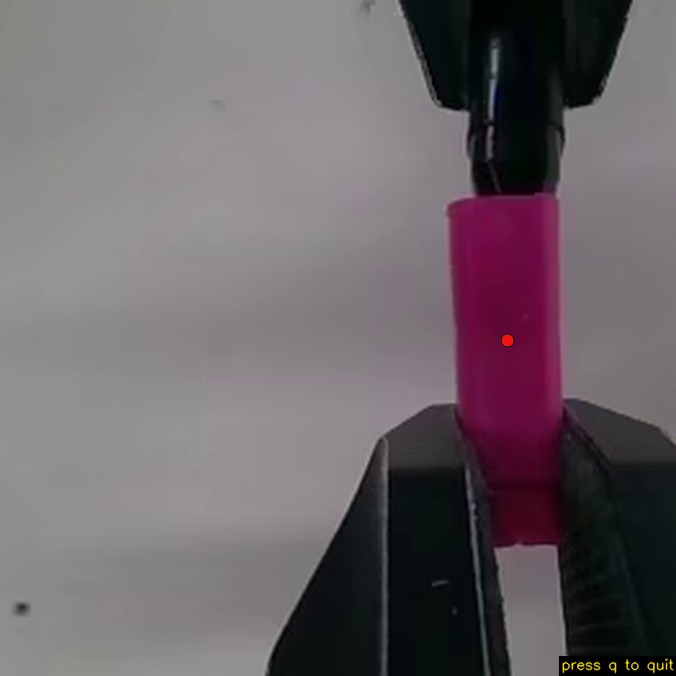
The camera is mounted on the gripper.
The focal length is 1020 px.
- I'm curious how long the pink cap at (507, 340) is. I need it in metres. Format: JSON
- {"result_m": 0.03}
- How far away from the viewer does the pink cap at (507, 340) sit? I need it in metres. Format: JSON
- {"result_m": 0.09}
